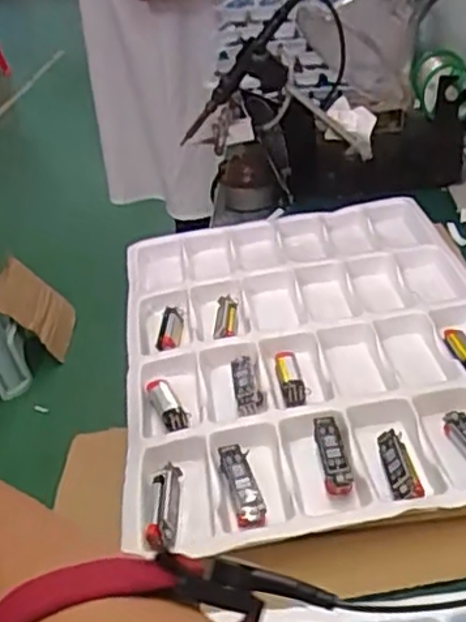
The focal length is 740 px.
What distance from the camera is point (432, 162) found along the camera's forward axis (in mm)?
928

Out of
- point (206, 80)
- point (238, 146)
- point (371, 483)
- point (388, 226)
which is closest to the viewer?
point (371, 483)

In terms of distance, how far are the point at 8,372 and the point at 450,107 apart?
4.552 ft

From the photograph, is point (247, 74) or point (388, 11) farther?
point (388, 11)

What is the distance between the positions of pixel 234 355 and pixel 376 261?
0.192 m

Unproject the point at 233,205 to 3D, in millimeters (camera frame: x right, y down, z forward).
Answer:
(3, -124, 920)

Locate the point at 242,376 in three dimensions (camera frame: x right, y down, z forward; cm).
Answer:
(0.8, 5.2, 58.0)

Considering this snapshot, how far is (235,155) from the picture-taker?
93.1cm

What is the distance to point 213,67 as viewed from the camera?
1.324m

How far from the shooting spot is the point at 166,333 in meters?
0.676

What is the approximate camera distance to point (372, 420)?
53.7cm

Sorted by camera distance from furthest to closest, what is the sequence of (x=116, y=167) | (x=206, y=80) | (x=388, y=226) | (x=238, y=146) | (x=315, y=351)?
(x=116, y=167) → (x=206, y=80) → (x=238, y=146) → (x=388, y=226) → (x=315, y=351)

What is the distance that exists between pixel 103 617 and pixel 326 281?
564mm

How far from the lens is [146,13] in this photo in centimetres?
132.6

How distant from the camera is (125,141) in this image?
60.23 inches

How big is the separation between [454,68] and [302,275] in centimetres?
33.6

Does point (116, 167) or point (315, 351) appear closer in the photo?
point (315, 351)

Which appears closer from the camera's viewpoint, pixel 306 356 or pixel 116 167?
pixel 306 356

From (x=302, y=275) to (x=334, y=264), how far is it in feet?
0.110

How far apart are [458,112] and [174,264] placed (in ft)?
1.281

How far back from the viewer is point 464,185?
934 mm

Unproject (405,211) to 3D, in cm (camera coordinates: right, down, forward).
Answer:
(19.0, -10.8, 81.5)

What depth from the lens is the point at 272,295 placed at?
0.733 meters
